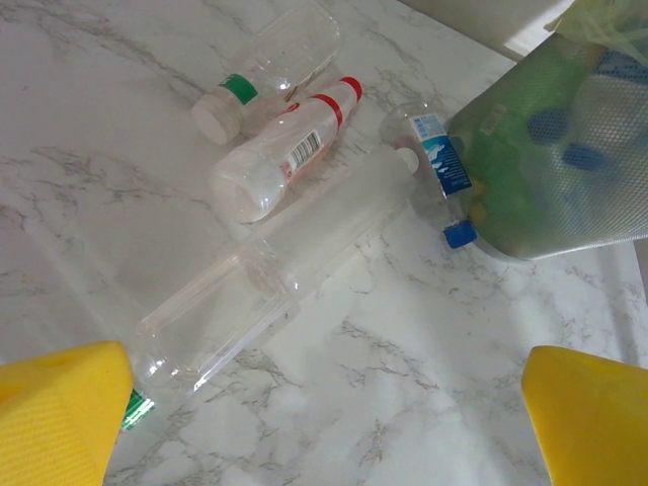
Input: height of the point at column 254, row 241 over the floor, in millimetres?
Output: 35
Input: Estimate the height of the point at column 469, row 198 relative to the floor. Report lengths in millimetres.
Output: 44
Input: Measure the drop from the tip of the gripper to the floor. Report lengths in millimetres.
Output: 235
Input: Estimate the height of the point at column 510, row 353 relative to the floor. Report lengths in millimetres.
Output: 0
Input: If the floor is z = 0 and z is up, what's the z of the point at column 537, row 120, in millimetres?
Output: 132
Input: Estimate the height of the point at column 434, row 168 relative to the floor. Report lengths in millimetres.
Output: 51
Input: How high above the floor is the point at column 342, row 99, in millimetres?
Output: 39
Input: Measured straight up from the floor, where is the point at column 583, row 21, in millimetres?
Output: 196
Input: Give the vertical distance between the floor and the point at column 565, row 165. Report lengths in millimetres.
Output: 140
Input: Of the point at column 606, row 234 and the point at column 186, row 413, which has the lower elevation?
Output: point at column 186, row 413
